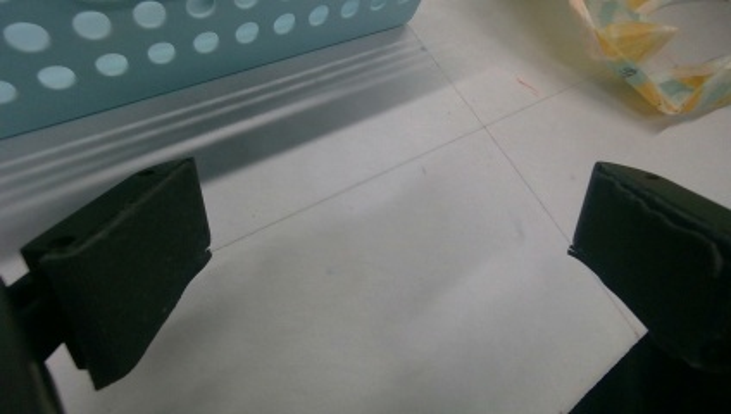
Which has the lower depth value, the spot at <281, 335> or the spot at <552, 238>? The spot at <281, 335> is nearer the lens.
What's the range from the camera to the spot at <556, 395>? [centimetres] That's 13.3 centimeters.
Can you tell me which is farther away, the spot at <504, 61> or the spot at <435, 309>? The spot at <504, 61> lies farther out.
